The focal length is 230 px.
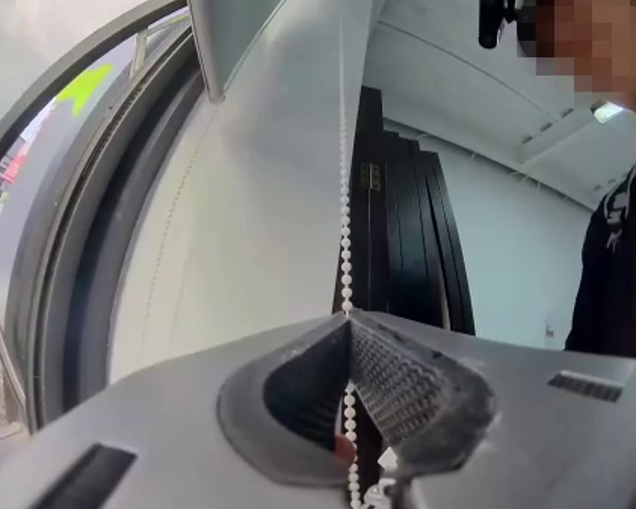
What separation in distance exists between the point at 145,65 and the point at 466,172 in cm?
220.7

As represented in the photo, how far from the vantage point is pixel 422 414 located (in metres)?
0.075

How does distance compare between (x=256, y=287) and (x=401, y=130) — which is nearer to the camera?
(x=256, y=287)

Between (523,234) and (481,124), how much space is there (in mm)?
1152

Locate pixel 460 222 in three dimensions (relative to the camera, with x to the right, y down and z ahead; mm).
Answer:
(1116, -217, 1585)

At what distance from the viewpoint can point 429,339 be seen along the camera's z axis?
83 mm

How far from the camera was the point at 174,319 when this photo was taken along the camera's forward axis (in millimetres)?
233

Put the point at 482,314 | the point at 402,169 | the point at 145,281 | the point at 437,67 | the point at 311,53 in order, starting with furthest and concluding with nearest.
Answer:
1. the point at 482,314
2. the point at 437,67
3. the point at 402,169
4. the point at 311,53
5. the point at 145,281

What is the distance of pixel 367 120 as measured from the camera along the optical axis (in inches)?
15.47

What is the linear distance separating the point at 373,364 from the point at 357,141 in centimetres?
38.5

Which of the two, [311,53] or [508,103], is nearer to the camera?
[311,53]

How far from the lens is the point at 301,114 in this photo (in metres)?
0.295

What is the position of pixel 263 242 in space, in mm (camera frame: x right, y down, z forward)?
(-63, -13, 261)

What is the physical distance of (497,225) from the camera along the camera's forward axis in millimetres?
1665

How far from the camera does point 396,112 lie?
150.0cm

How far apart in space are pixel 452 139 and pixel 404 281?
1770 mm

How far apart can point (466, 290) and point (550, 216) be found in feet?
8.952

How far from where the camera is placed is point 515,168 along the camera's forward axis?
169.3cm

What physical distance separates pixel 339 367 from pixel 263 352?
0.043 metres

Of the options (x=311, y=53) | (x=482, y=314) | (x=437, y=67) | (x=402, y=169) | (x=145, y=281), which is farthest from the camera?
(x=482, y=314)

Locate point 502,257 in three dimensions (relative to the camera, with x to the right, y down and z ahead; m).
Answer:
(1.561, 0.090, 1.614)

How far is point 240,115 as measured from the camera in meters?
0.278

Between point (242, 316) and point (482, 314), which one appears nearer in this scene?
point (242, 316)
